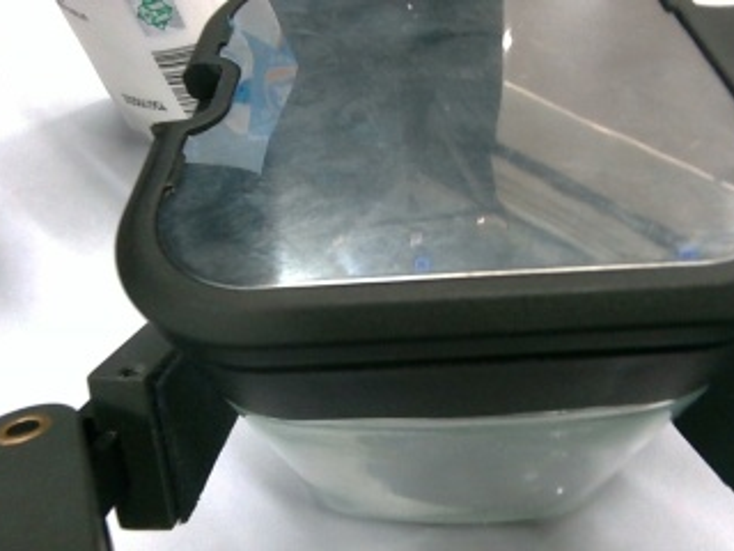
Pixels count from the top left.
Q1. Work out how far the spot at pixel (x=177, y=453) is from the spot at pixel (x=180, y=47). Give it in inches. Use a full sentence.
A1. A string stretched from the spot at pixel (x=177, y=453) to the spot at pixel (x=180, y=47) would measure 5.4 inches.

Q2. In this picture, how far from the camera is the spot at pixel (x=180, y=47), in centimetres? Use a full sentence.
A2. The z-distance from the camera to the spot at pixel (x=180, y=47) is 16.1 centimetres.

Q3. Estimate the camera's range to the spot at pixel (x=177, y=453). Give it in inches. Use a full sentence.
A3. The spot at pixel (x=177, y=453) has a depth from the camera of 2.8 inches.

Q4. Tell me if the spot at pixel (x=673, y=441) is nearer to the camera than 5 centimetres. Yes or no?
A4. no

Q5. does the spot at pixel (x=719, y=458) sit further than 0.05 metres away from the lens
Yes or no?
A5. yes

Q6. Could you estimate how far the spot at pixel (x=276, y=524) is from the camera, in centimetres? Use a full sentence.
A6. The estimated depth of the spot at pixel (x=276, y=524) from the camera is 11.4 centimetres.

